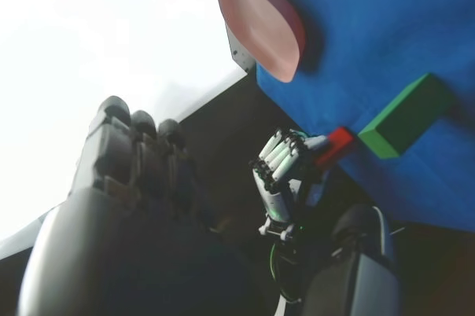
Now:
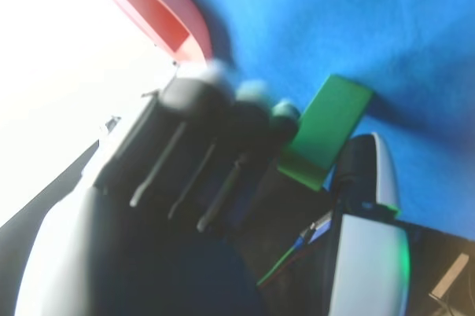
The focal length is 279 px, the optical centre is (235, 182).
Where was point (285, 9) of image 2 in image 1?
[385, 20]
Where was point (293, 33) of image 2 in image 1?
[387, 41]
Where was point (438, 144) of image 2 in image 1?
out of view
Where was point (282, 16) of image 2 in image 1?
[380, 27]
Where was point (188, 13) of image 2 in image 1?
[293, 20]
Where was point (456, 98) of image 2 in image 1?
out of view
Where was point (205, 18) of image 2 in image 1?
[304, 25]
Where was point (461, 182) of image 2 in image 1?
out of view
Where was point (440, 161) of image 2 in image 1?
out of view
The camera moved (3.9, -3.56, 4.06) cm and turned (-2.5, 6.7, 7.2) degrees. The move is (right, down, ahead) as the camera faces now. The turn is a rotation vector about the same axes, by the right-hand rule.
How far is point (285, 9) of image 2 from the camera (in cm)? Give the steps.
Match in image 1: (385, 20)
Lens distortion: too large to triangulate
Depth by eye ≈ 14.1 cm
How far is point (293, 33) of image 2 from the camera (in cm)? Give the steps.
Match in image 1: (387, 41)
Lens distortion: too large to triangulate
Depth by eye ≈ 15.5 cm
